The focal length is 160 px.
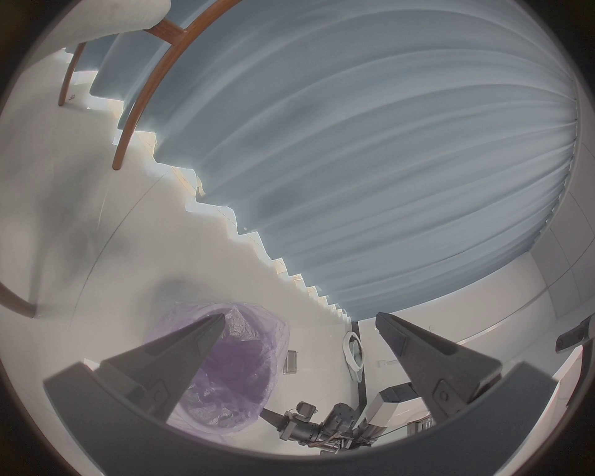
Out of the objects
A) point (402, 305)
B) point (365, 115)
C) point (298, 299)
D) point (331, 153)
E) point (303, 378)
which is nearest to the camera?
point (365, 115)

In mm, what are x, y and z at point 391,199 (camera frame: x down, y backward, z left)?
(-147, -538, -350)

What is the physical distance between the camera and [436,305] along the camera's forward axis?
4.616ft

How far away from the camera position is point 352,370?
4.210ft

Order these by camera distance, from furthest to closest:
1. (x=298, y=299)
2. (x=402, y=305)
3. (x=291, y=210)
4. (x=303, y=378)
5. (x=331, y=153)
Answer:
(x=402, y=305) > (x=298, y=299) > (x=303, y=378) > (x=291, y=210) > (x=331, y=153)

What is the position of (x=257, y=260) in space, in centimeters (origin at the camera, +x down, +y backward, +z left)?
(10.8, -78.0, 19.8)

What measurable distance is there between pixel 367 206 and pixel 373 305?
46.19 inches

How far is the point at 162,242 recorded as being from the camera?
386mm

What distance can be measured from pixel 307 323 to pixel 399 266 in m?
0.674

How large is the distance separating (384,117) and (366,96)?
0.319 feet

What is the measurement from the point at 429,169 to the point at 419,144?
5.39 inches

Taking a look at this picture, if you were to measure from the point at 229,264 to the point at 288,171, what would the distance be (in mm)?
423

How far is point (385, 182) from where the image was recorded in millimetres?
511

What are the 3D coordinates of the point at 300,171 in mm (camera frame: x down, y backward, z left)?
(-217, -496, -10)

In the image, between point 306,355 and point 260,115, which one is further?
point 306,355

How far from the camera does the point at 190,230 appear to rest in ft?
1.616

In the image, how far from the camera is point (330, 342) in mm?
1139

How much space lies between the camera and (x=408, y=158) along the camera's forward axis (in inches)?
15.67

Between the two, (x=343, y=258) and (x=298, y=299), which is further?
(x=298, y=299)

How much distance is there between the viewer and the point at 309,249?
747mm

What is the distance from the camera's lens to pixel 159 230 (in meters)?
0.387

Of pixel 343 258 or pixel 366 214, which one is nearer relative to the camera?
pixel 366 214

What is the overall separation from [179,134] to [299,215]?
50.1 centimetres
